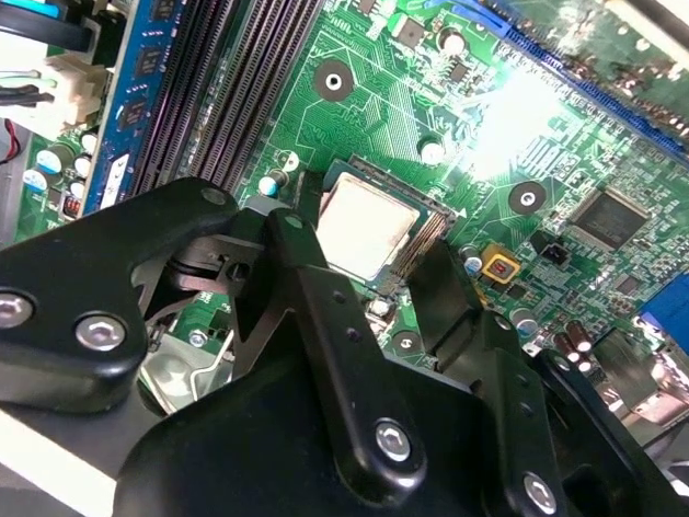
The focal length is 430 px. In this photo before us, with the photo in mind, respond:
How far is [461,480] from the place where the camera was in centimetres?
7.1

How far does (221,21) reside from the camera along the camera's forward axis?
0.121 m

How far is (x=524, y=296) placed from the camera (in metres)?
0.168

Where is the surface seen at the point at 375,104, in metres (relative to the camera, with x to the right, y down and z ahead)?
(0.010, -0.048, 0.135)

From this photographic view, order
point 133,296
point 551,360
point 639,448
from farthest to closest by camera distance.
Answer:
point 551,360
point 639,448
point 133,296

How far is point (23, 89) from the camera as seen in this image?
0.110 metres

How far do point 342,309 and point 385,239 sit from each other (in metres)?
0.067

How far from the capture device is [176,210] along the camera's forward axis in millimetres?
95

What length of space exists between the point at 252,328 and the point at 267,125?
7.0 cm

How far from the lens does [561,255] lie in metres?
0.149

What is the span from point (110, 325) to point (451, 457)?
59 millimetres

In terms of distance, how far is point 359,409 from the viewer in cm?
6.6

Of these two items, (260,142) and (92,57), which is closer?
(92,57)

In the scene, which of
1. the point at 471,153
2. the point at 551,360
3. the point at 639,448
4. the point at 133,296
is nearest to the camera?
the point at 133,296

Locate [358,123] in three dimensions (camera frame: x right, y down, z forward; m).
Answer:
(0.005, -0.043, 0.138)

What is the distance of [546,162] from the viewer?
0.462 feet

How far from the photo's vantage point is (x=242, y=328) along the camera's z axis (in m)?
0.106

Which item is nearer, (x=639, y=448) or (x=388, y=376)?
(x=388, y=376)

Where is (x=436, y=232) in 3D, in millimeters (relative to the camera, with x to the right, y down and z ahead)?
(32, -9, 152)

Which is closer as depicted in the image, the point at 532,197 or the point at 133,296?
the point at 133,296

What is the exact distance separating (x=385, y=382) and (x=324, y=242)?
84 mm

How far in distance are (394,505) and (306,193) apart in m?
0.093
